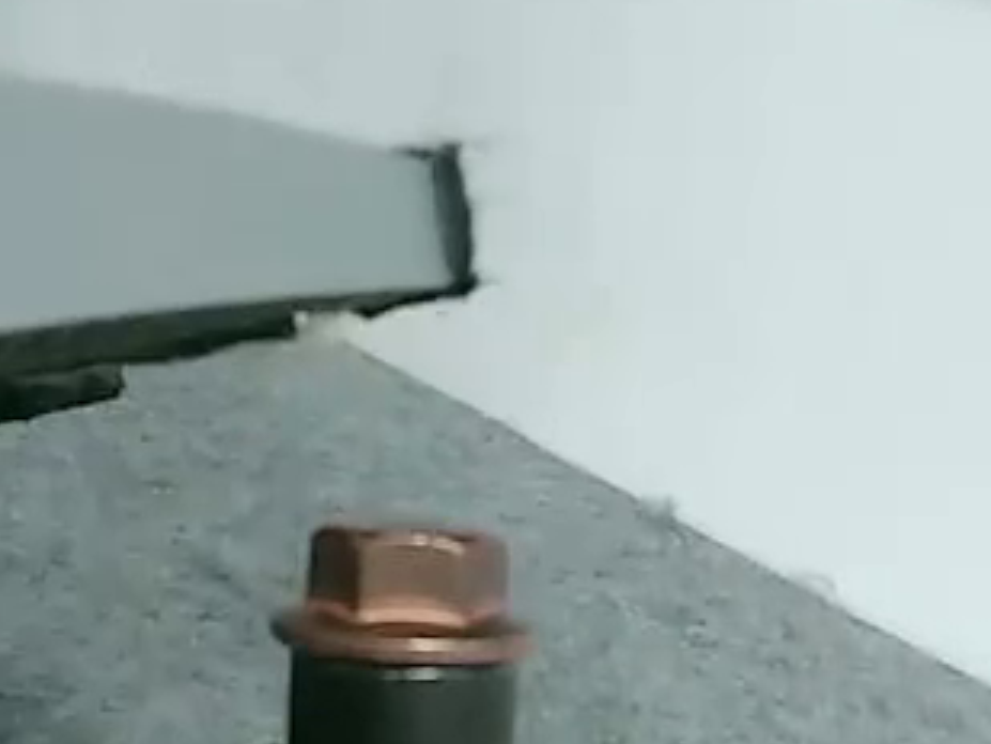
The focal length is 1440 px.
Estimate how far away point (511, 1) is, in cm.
52.3
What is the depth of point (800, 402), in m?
0.496
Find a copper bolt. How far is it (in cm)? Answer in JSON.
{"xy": [396, 594], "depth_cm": 11.3}
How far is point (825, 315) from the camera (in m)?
0.483
